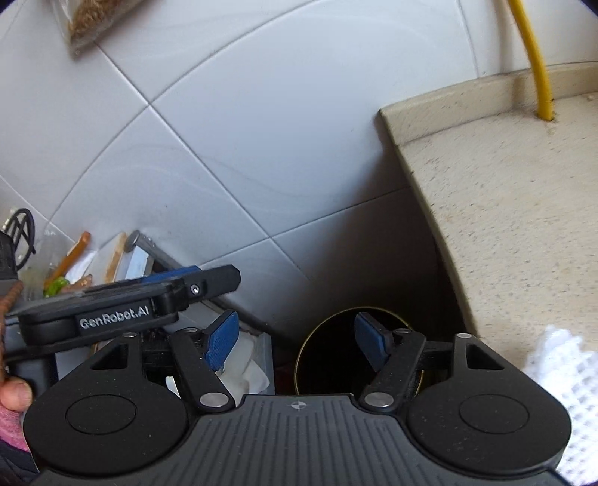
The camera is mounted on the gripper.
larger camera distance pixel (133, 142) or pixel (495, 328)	Pixel (133, 142)
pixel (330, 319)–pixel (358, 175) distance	10.7 in
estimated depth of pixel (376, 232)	15.3 in
